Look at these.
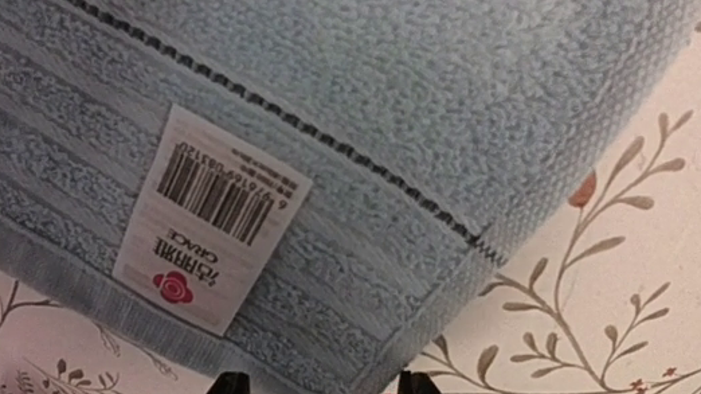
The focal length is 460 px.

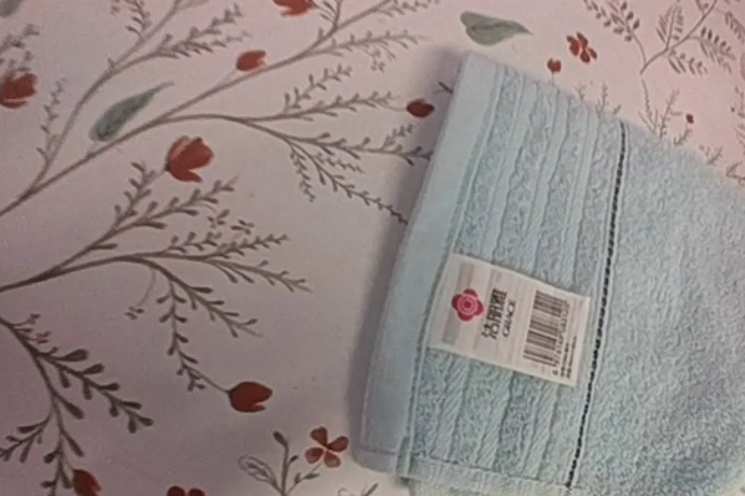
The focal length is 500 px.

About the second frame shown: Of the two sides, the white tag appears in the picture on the right.
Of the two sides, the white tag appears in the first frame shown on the left.
